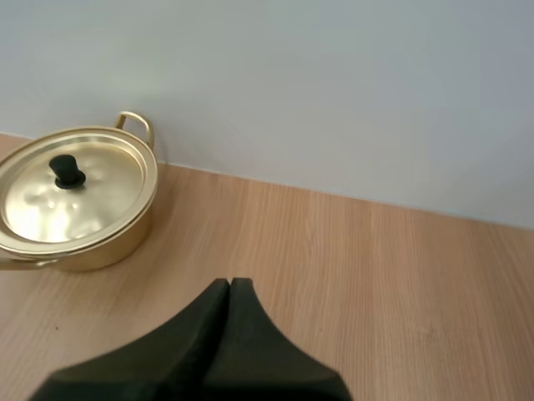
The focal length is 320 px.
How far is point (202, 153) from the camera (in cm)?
42.7
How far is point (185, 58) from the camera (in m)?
0.325
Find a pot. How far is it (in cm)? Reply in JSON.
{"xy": [73, 196], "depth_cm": 31.5}
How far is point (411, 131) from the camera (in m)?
0.345
